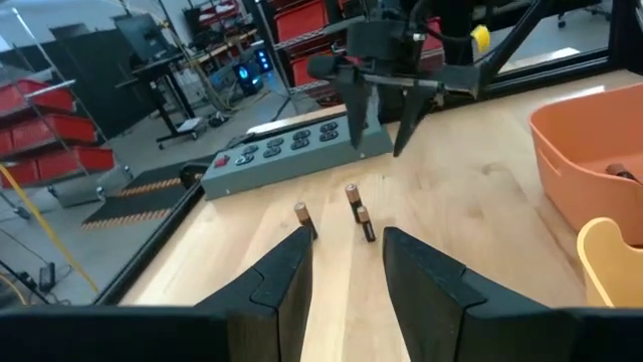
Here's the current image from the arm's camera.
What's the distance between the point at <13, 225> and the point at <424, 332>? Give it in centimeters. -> About 497.6 cm.
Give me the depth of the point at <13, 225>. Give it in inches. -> About 141.6 in.
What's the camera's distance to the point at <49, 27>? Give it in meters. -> About 3.646 m.
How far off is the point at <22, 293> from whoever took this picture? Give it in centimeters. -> About 233.8 cm.
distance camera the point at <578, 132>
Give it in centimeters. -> About 34.2 cm.
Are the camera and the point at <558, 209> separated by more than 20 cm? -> Yes.
